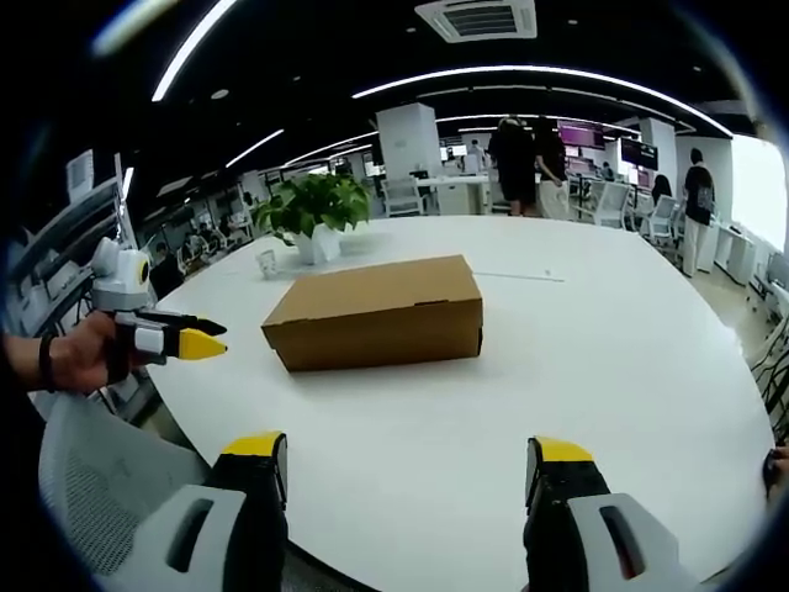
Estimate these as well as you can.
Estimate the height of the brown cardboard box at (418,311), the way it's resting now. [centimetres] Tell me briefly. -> I'd say 9.2 centimetres.
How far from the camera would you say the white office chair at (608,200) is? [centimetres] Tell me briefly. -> Looks like 168.5 centimetres.
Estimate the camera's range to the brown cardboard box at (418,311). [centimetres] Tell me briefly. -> Around 30.4 centimetres.
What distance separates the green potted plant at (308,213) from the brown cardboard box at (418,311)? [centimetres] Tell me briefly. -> Estimated: 52.9 centimetres.
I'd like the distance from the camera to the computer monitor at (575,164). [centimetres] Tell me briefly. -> Around 230.1 centimetres.
